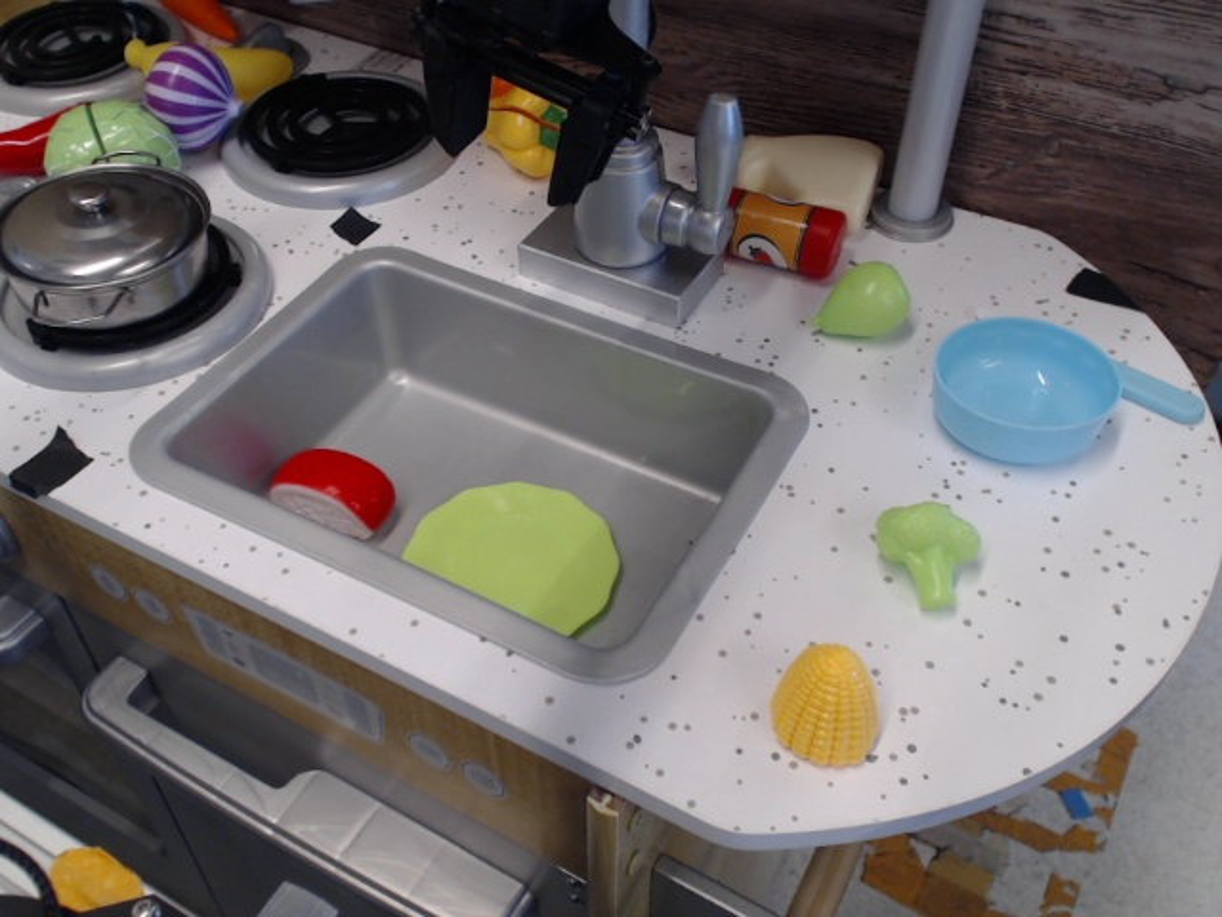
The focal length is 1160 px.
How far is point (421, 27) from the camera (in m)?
0.448
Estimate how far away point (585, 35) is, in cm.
42.4
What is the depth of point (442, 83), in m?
0.449
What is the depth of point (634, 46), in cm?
42.5
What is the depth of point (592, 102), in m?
0.424
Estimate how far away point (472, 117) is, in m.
0.477
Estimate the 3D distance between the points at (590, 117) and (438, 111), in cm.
7.1
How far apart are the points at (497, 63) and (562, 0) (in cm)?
4.6
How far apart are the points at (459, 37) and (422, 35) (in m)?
0.018
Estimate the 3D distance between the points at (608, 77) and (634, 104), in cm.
1.4
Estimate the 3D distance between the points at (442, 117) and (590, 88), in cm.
6.8
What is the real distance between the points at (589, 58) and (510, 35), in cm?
3.0
